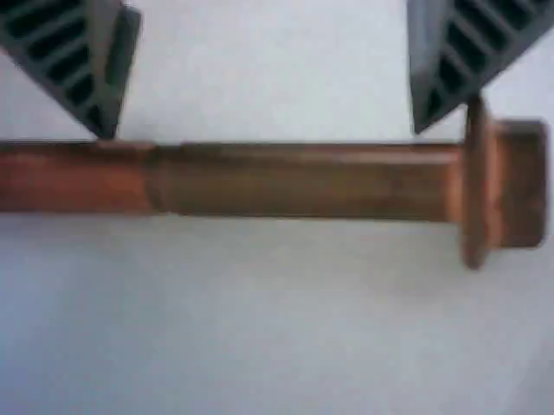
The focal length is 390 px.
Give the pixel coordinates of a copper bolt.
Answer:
[286,181]

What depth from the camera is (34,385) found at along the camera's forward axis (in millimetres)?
149
